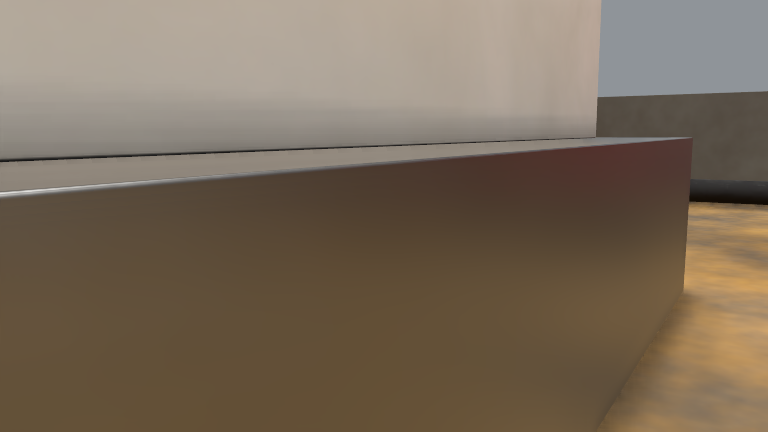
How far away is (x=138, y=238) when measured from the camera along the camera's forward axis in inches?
6.39

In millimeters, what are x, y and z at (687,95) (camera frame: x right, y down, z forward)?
(1558, -618, 3128)

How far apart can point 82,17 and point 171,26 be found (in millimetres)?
53

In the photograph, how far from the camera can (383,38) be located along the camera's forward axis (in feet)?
1.710

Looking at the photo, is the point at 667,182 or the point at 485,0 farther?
the point at 667,182

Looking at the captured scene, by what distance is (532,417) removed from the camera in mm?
455

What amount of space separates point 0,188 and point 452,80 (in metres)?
0.536

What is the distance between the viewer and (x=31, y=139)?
283mm

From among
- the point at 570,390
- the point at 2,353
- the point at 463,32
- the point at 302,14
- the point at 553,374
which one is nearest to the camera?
the point at 2,353

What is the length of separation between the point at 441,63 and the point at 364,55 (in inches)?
5.34

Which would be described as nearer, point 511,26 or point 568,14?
point 511,26

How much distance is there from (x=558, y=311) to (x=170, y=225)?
0.387m

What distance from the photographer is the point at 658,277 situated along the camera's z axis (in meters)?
0.919

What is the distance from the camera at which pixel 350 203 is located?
24.2 cm

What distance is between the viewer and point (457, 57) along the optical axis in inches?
25.20

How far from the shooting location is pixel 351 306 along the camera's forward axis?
0.248m

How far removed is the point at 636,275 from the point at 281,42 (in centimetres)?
55.8

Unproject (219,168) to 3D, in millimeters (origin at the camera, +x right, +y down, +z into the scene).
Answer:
(-58, -17, 216)

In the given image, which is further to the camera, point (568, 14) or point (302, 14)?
point (568, 14)

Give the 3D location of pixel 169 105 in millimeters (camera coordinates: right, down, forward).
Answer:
(-121, -62, 345)

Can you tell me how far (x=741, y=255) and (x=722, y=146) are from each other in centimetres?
178.7

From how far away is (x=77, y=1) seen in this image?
29.6 cm

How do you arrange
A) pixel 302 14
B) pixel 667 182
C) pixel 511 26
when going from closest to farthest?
pixel 302 14
pixel 511 26
pixel 667 182
